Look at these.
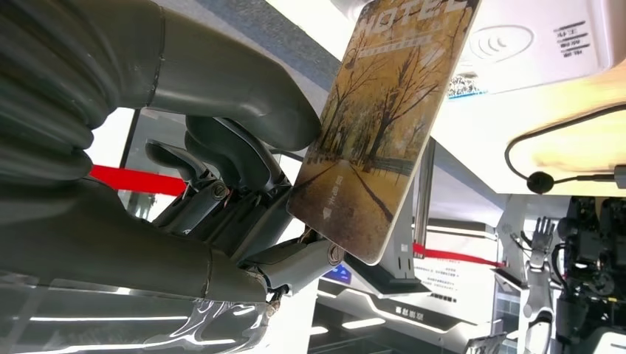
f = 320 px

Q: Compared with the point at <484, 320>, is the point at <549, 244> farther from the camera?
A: no
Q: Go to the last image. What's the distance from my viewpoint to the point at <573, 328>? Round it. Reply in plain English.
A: The point at <573, 328> has a depth from the camera of 5ft.
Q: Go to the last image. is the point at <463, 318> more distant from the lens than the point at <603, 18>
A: yes
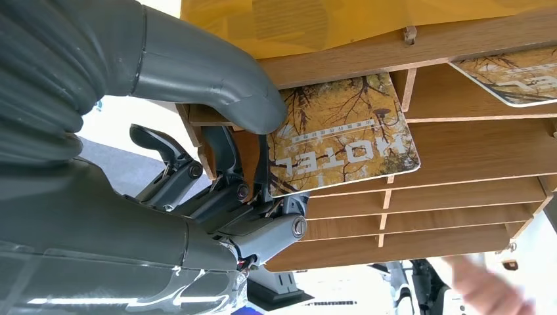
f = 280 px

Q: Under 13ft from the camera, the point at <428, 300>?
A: yes
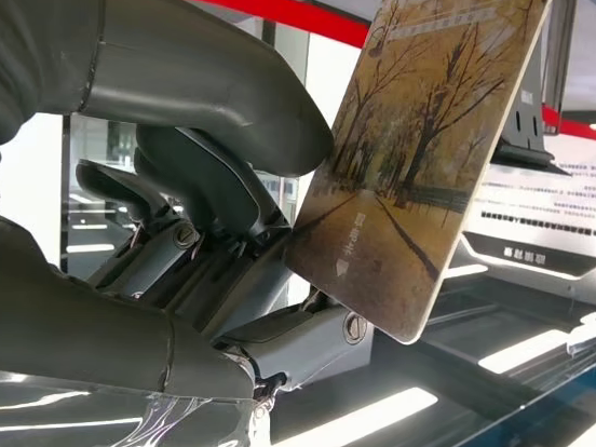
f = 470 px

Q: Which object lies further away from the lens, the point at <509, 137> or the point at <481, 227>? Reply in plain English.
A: Of the two, the point at <509, 137> and the point at <481, 227>, the farther is the point at <481, 227>.
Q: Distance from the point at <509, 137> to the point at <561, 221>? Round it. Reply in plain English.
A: The straight-line distance between the point at <561, 221> and the point at <509, 137> is 22ft.
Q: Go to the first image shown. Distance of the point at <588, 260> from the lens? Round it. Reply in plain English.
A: The estimated depth of the point at <588, 260> from the camera is 5ft.
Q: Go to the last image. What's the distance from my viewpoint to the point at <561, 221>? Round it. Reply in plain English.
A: The point at <561, 221> appears at a camera distance of 22ft.
